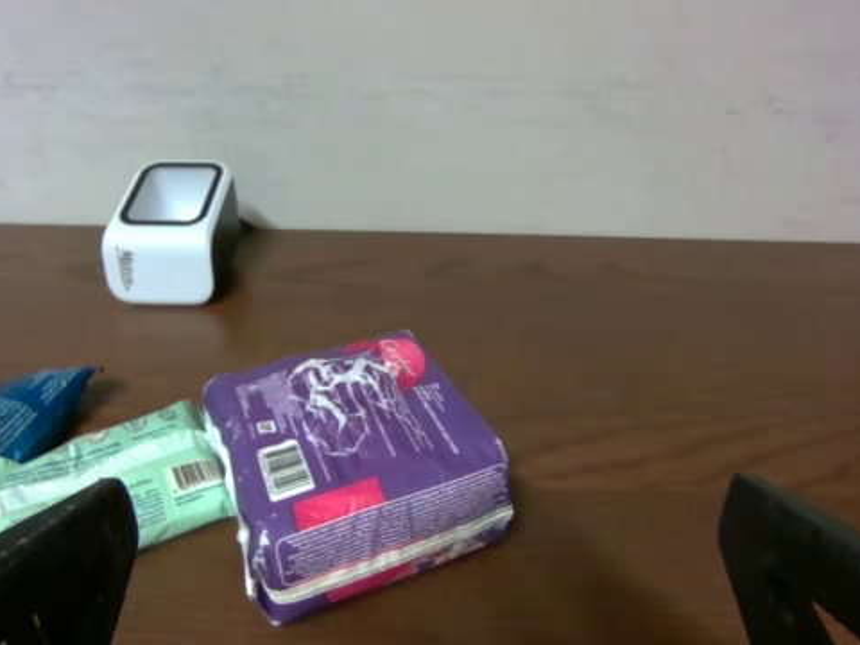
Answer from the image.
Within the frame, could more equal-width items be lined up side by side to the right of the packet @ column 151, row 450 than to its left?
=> yes
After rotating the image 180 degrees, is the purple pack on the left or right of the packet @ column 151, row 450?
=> left
